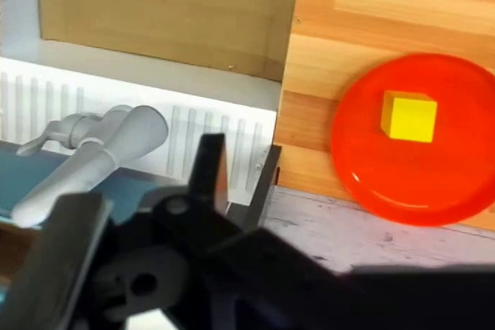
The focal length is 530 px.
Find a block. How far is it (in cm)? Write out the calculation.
Position in the image: (412, 119)
Endpoints: (382, 113), (435, 120)
Size in pixels = √((435 − 382)² + (120 − 113)²) = 53 px
True size ≈ 5.1 cm
Distance = focal length × true size ÷ size in pixels = 530 × 5.1 ÷ 53 = 51.0 cm
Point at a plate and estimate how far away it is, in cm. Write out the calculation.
Position in the image: (454, 176)
Endpoints: (401, 222), (445, 54)
Size in pixels = √((445 − 401)² + (222 − 54)²) = 174 px
True size ≈ 18.0 cm
Distance = focal length × true size ÷ size in pixels = 530 × 18.0 ÷ 174 = 54.8 cm
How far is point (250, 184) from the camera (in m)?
0.598
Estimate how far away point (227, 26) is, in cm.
63.8
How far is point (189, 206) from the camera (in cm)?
11.2
